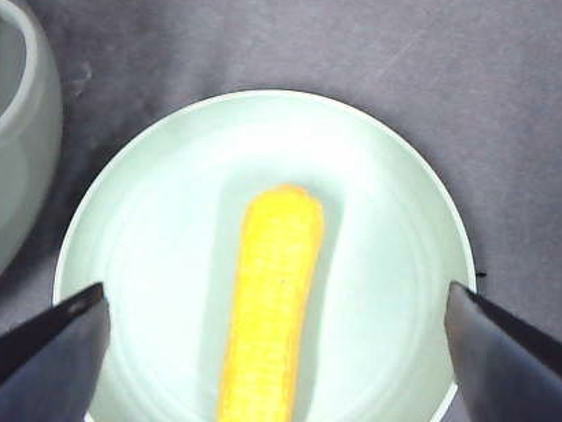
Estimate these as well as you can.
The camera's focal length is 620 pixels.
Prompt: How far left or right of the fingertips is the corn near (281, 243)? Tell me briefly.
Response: Maybe 2 mm to the right.

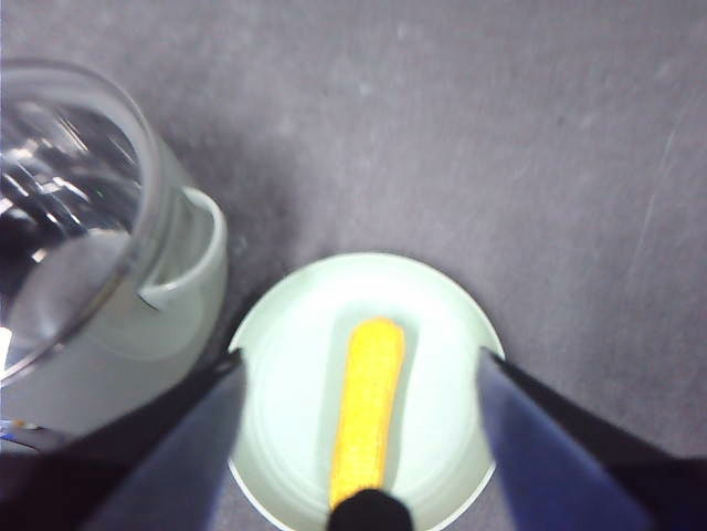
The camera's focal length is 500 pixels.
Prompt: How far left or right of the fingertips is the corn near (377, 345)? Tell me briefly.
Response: Maybe 11 mm to the right.

